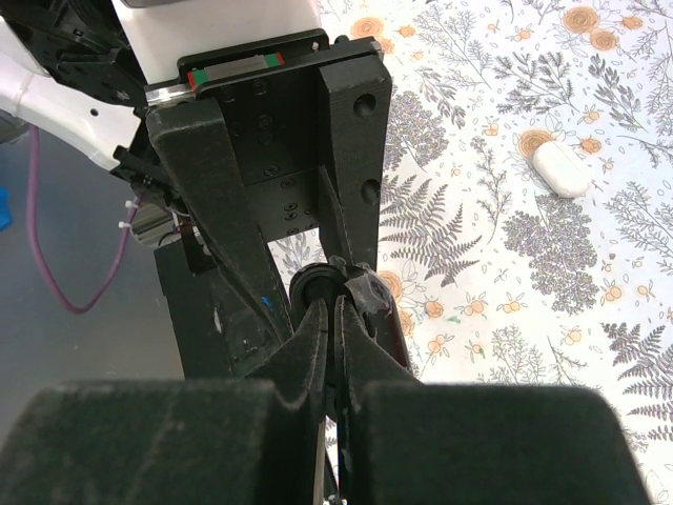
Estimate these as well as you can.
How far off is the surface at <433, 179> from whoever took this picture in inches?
around 18.7 inches
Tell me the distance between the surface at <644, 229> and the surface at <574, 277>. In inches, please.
around 3.4 inches
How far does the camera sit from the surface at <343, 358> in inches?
around 3.6 inches
